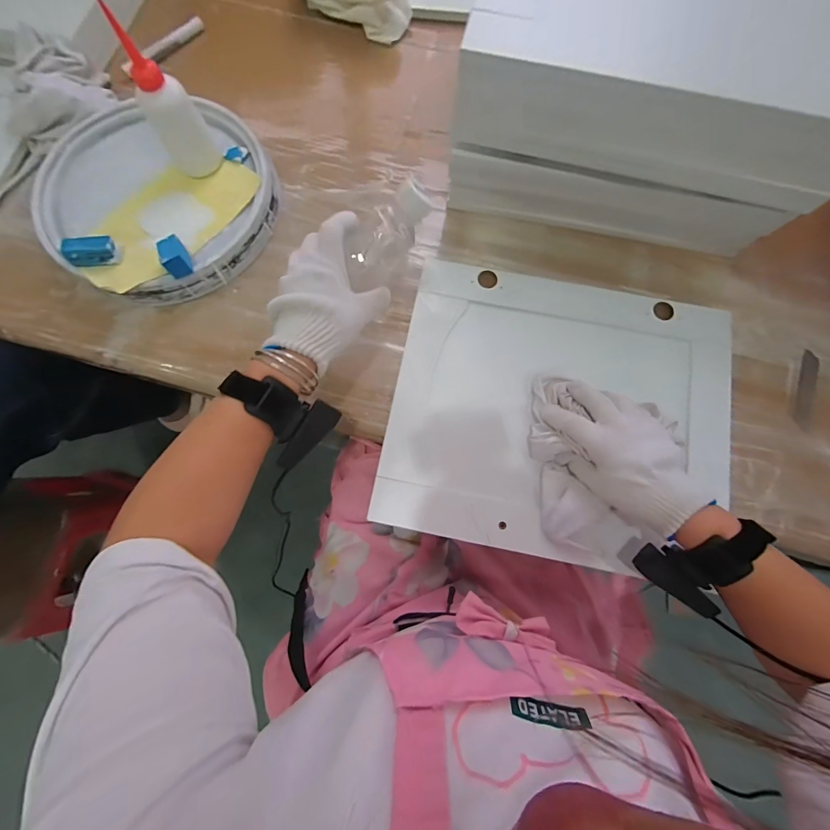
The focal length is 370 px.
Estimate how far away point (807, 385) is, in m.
0.453
